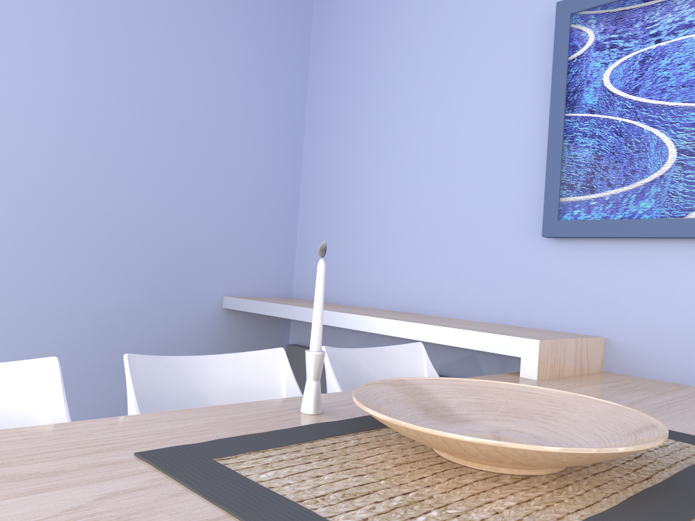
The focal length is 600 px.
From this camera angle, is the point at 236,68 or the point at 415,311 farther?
the point at 236,68

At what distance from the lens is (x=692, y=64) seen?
194 centimetres

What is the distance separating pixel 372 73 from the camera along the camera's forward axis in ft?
10.3

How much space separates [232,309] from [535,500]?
8.44 ft

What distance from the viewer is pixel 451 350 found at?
2641 mm

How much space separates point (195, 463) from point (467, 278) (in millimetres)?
1918

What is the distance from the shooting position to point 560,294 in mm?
2287

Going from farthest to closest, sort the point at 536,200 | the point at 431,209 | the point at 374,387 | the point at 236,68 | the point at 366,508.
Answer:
the point at 236,68 → the point at 431,209 → the point at 536,200 → the point at 374,387 → the point at 366,508

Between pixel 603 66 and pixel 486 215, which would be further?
pixel 486 215

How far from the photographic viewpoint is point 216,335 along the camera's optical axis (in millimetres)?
3155

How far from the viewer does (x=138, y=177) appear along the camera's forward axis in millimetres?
2842

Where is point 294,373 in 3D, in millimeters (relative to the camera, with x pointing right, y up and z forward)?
(-288, -619, 3299)

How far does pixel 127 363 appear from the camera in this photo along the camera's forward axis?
4.30 feet

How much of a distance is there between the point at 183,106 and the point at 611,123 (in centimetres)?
197

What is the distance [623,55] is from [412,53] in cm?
108

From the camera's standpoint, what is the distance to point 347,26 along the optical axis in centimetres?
330

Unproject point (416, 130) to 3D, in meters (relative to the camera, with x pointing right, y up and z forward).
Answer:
(0.33, 0.62, 2.88)

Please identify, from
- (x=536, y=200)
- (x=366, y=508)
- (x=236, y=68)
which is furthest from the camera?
(x=236, y=68)

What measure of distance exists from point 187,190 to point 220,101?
0.51m

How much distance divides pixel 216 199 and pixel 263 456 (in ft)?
7.80

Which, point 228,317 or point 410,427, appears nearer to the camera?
point 410,427

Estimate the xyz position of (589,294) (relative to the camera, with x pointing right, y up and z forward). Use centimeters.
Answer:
(89, -12, 221)

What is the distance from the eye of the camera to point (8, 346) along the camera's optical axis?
8.16 ft
